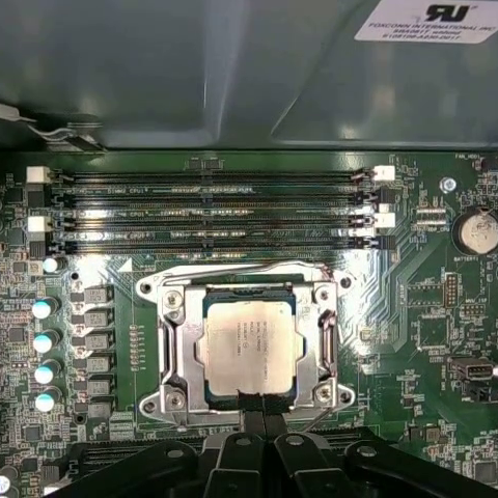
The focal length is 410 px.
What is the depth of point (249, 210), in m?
0.193
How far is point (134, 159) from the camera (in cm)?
18.9
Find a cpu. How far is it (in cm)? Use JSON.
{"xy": [247, 348], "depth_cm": 18.9}
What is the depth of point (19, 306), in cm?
18.8
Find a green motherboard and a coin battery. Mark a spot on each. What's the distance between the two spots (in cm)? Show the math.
Green motherboard: pixel (404, 343), depth ≈ 20.4 cm
Coin battery: pixel (475, 231), depth ≈ 19.9 cm
Offset across the image ≈ 6.5 cm
Depth offset = 20.4 - 19.9 = 0.5 cm
Distance = √(offset across the image² + depth offset²) = √(6.5² + 0.5²) = 6.5 cm
